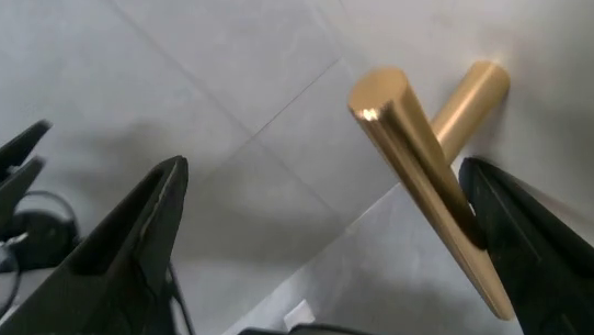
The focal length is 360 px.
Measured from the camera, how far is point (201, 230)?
0.729m

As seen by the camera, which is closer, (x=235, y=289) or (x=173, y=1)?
(x=173, y=1)

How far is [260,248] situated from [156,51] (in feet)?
1.573

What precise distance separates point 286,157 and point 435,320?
1.380 feet

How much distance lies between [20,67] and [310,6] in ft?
1.334

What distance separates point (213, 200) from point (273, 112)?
0.687 ft

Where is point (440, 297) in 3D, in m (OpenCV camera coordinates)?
(0.277, 0.251, 0.687)

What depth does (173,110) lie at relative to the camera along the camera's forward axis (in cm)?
57.0

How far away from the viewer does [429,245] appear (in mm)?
752

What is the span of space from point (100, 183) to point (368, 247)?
0.571 meters

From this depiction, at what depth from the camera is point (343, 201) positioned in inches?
32.45

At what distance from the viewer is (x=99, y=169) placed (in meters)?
0.584

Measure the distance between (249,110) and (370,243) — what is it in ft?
1.415

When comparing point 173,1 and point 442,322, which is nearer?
point 173,1

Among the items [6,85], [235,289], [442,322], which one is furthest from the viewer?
[235,289]

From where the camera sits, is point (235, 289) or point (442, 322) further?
point (235, 289)

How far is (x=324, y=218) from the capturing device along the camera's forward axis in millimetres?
834

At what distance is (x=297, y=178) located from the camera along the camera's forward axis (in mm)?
744

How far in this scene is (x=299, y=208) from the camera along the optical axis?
78.9 cm

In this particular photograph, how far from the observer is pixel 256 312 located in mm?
944

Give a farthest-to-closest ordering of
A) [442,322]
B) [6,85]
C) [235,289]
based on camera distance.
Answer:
[235,289] > [442,322] > [6,85]

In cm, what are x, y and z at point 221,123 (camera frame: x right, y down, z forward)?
(-12.9, -7.5, 61.7)

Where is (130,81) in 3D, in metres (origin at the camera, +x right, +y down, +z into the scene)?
(-0.243, -0.125, 0.529)
